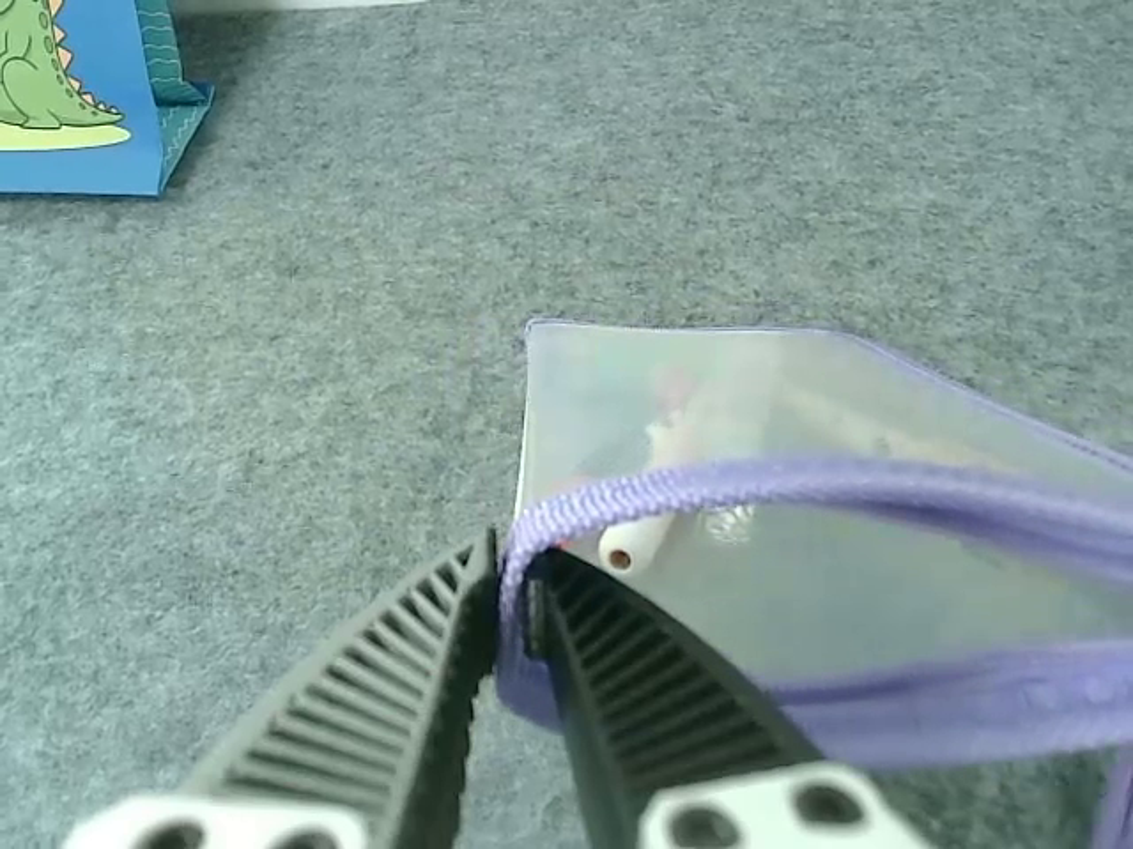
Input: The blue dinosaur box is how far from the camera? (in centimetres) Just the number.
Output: 36.6
